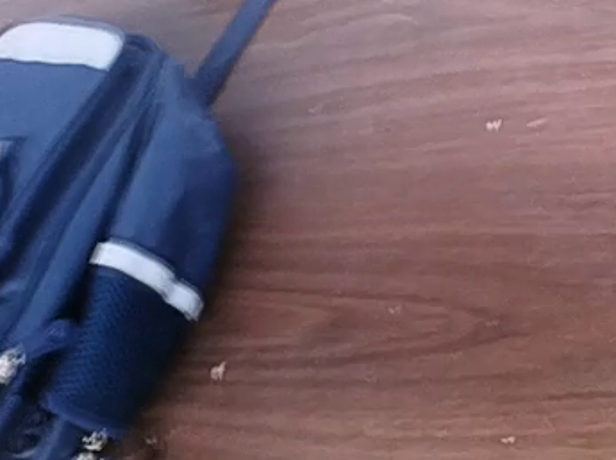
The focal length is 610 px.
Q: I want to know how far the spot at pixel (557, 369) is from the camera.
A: 25 centimeters
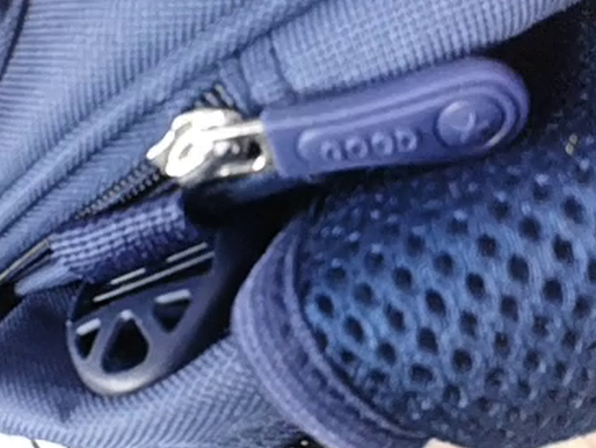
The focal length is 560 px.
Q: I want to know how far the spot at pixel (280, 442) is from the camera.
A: 7 centimeters
